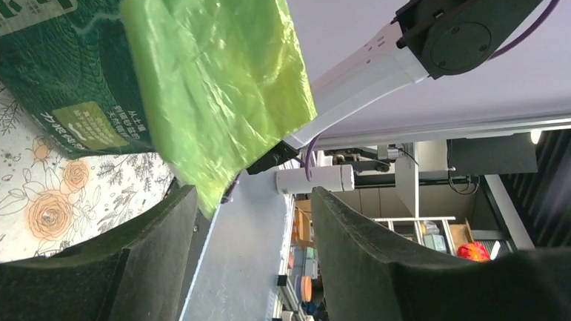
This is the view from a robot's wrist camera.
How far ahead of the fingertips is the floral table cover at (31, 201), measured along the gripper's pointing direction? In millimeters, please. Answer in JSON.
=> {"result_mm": 45}
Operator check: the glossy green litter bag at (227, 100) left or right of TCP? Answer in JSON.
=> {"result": "left"}
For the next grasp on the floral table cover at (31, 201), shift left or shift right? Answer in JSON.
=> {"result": "left"}
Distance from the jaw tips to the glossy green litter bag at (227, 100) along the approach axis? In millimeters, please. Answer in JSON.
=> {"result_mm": 63}
